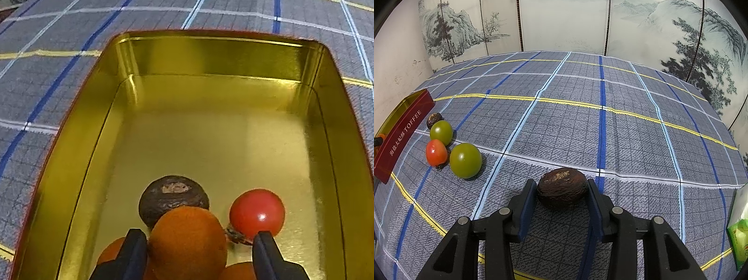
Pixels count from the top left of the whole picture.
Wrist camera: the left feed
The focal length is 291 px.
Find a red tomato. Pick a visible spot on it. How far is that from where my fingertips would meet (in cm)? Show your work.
Where the fingertips would meet: at (196, 236), depth ≈ 13.1 cm
Red tomato: at (257, 212), depth ≈ 15.2 cm
Ahead = object depth − fingertip depth = 15.2 − 13.1 = 2.1 cm
Right of the fingertips ≈ 3.2 cm
Down from the fingertips ≈ -0.7 cm
Straight-line distance = √(ahead² + right² + down²) = √(2.1² + 3.2² + (-0.7)²) = 3.9 cm
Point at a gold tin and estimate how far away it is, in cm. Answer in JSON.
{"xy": [353, 143], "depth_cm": 15.9}
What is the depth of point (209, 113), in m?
0.23
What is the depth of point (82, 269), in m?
0.16
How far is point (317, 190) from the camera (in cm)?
18.8
